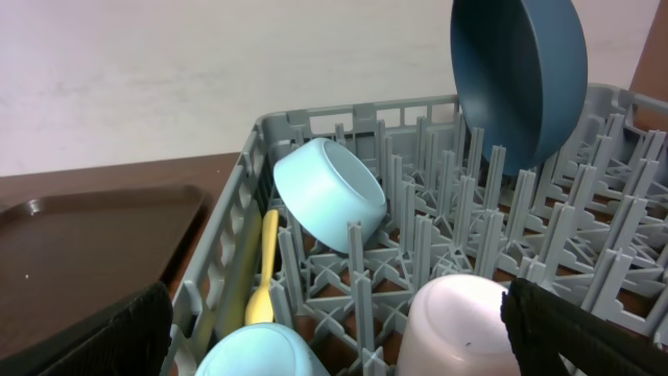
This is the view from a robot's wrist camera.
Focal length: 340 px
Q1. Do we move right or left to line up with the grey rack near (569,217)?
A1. right

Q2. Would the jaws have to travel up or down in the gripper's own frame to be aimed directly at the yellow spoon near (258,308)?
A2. down

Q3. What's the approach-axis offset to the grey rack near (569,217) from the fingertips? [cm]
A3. 14.9 centimetres

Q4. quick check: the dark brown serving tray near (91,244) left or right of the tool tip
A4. left

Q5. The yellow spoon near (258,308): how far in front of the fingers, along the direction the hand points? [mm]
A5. 140 millimetres

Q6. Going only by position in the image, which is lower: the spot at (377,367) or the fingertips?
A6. the spot at (377,367)

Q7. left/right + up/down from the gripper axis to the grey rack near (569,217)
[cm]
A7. 17.8 centimetres to the right, 5.5 centimetres down

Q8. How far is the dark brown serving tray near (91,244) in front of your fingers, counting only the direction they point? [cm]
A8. 27.3 centimetres

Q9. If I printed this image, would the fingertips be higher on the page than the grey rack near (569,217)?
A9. no

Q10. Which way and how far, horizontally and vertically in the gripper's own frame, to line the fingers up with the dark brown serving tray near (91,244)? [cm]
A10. 29.8 centimetres to the left, 16.6 centimetres down

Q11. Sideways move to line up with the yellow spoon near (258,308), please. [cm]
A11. 6.1 centimetres to the left

